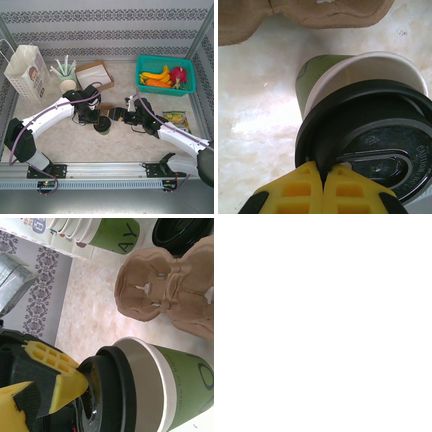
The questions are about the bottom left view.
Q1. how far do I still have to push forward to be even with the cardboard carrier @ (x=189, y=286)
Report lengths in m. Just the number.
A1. 0.153

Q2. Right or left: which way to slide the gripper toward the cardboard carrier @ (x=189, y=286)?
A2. right

